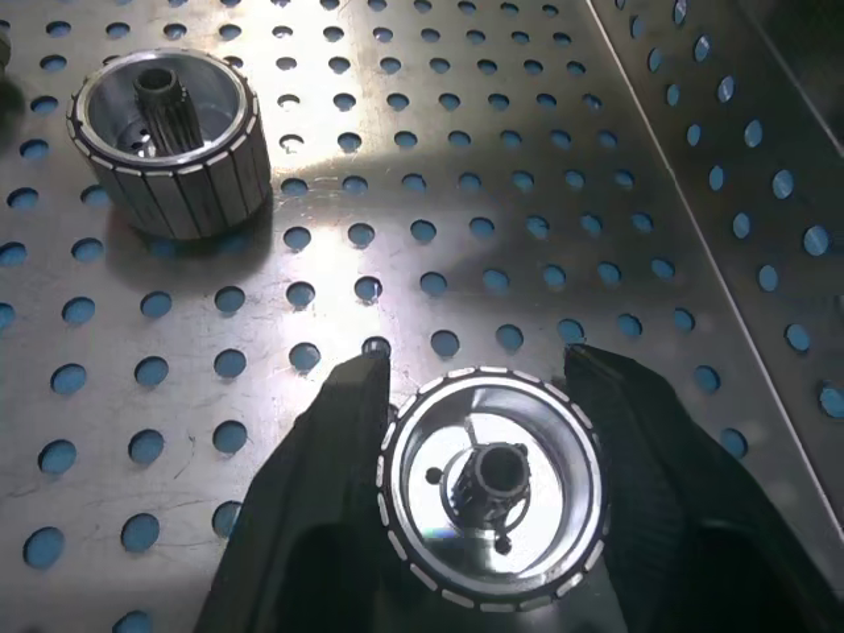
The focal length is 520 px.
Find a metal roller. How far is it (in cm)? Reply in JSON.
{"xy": [165, 121], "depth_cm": 10.2}
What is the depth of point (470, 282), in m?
0.124
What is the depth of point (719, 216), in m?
0.132
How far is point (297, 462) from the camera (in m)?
0.075
